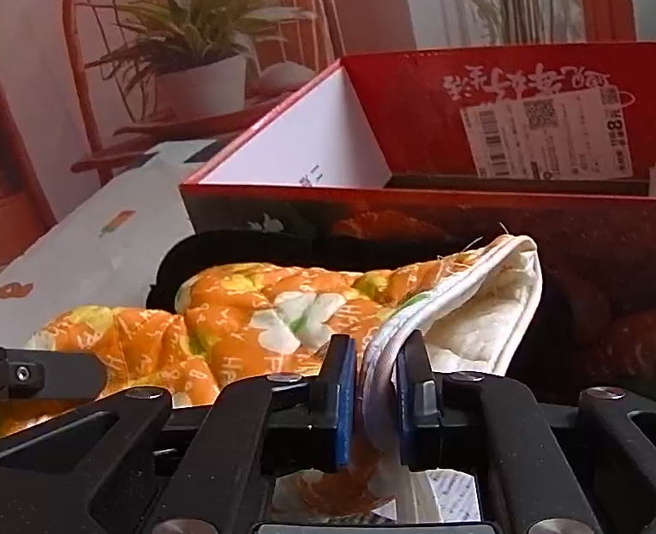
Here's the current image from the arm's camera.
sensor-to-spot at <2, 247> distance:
105.0 centimetres
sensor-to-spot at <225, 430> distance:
8.5 centimetres
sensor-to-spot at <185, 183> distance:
37.6 centimetres
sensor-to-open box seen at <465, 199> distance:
28.7 centimetres
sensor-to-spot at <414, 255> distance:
32.1 centimetres
